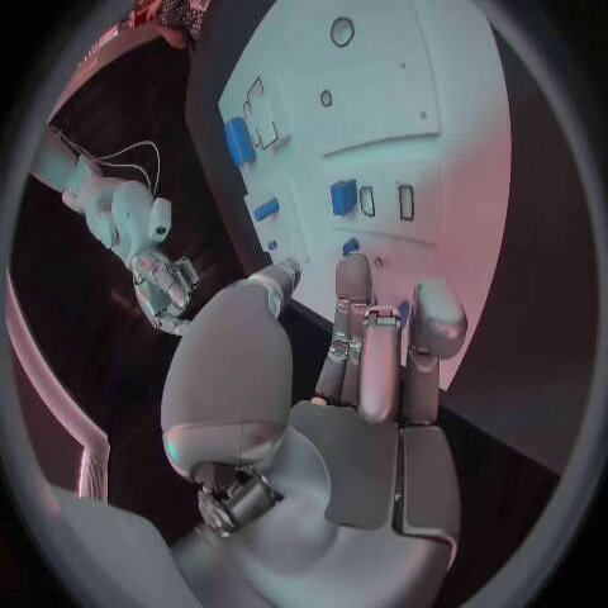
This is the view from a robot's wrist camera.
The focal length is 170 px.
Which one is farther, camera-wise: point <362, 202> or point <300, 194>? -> point <300, 194>
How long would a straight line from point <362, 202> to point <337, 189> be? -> 0.026 metres
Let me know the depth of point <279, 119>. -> 0.150 metres
